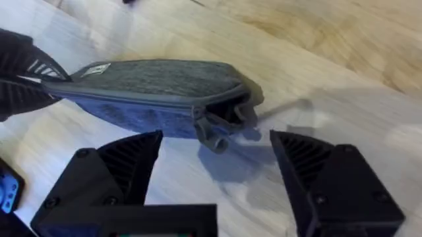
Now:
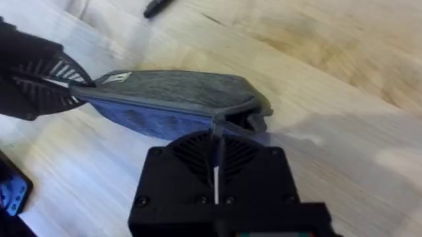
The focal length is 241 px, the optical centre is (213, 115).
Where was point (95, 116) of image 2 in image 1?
[79, 111]
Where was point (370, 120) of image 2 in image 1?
[369, 107]
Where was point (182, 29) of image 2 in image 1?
[164, 13]
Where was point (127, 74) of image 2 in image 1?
[106, 66]
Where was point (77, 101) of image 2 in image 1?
[52, 98]
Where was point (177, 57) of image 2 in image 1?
[160, 45]
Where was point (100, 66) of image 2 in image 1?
[81, 57]
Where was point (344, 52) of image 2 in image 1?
[340, 32]
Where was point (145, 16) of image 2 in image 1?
[124, 2]
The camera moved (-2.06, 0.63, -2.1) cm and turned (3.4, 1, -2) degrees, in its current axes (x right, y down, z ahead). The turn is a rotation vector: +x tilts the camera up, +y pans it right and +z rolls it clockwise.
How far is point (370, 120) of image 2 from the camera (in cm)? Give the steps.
Same point in image 1: (369, 107)
Lens distortion: small
Corrected for the turn = (369, 107) rotated by (-3.4, -1, 2) degrees = (363, 127)
Shift in x = 363 − 370 = -7 px, too small to triangulate
Estimated depth ≈ 25.6 cm
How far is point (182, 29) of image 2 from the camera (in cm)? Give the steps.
Same point in image 1: (164, 13)
Lens distortion: small
Corrected for the turn = (164, 13) rotated by (-3.4, -1, 2) degrees = (164, 27)
Shift in x = 164 − 182 = -18 px
Pixels from centre = 164 − 213 = -49 px
Depth = (focal length × move right − pixels from centre × move ahead) ÷ shift = (241 × (-2.06) − (-49) × (-2.1)) ÷ (-18) = (-496.46 − 102.9) ÷ (-18) = -599.36 ÷ (-18) = 33.3 cm
